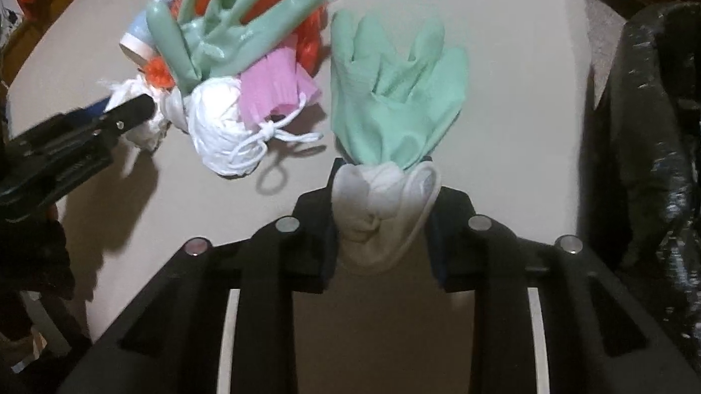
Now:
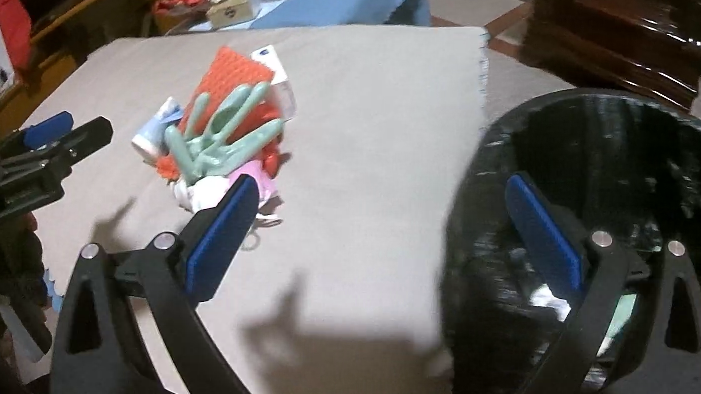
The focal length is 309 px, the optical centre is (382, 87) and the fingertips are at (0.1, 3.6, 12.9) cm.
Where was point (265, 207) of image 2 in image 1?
[297, 122]
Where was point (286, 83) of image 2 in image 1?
out of view
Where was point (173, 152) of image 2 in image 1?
[160, 42]
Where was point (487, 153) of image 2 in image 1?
[638, 56]
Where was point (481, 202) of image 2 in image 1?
[648, 116]
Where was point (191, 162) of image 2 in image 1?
[186, 57]
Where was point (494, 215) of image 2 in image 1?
[665, 133]
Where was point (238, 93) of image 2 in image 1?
out of view
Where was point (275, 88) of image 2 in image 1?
out of view
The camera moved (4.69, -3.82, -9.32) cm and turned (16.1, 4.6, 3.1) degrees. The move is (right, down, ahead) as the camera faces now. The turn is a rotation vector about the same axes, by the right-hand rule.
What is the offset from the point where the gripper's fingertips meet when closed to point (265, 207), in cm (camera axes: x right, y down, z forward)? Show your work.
Same point in image 1: (297, 122)
Lens distortion: too large to triangulate
Depth by eye: about 25.8 cm
Right of the camera: about -10.9 cm
Down from the camera: about 11.2 cm
Offset = (right, down, depth) - fingertips = (-10.9, 11.2, 25.8) - (0.1, 3.6, 12.9) = (-11.0, 7.6, 12.9) cm
Between the fingers? no
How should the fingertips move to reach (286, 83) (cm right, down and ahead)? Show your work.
Same point in image 1: out of view, so can't triangulate
Depth by eye: about 33.6 cm
Right of the camera: about -10.8 cm
Down from the camera: about -0.4 cm
Offset = (right, down, depth) - fingertips = (-10.8, -0.4, 33.6) - (0.1, 3.6, 12.9) = (-10.9, -4.0, 20.7) cm
Between the fingers? no
